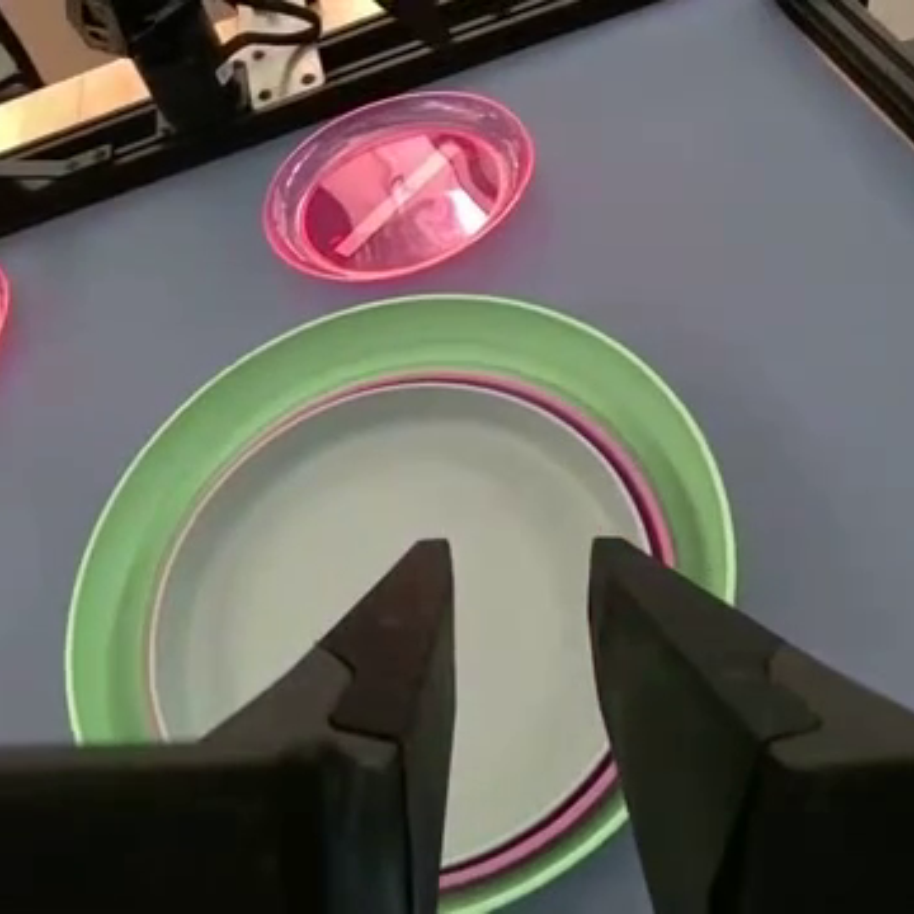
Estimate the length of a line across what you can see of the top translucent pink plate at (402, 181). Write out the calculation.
Real size ≈ 16.3 cm
Edges: (273, 248), (520, 124)
Size in the image = sqrt((520 - 273)^2 + (248 - 124)^2) = 276 px
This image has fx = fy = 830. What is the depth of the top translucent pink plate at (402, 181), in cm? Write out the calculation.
Depth = focal length * real size / size in the image = 830 * 16.3 / 276 = 49.0 cm
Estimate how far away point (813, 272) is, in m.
0.382
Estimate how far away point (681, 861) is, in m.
0.075
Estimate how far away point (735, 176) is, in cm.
43.1
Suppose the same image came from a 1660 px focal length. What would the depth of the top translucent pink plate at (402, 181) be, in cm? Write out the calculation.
Depth = focal length * real size / size in the image = 1660 * 16.3 / 276 = 98.0 cm
